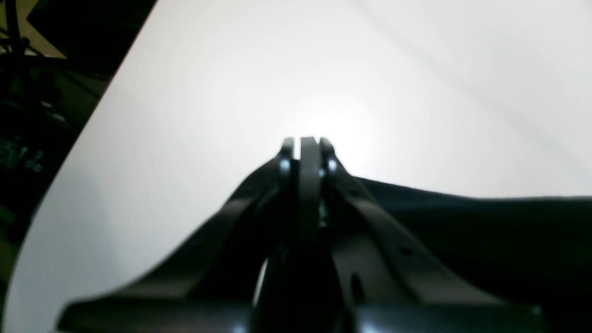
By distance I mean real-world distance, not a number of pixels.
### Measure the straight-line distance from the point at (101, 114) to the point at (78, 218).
~13 centimetres

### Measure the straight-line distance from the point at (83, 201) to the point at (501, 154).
~43 centimetres

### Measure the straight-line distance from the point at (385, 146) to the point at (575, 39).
~27 centimetres

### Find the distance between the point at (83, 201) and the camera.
Estimated at 26 centimetres.

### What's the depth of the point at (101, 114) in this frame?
The point at (101, 114) sits about 30 centimetres away.

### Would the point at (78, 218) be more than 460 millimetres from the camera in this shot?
No.

